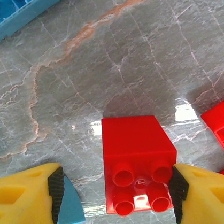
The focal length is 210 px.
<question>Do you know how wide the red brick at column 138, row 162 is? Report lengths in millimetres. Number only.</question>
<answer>30</answer>
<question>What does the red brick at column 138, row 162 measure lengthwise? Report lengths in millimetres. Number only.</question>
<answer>47</answer>
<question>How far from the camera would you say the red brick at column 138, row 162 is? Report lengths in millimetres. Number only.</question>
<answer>86</answer>
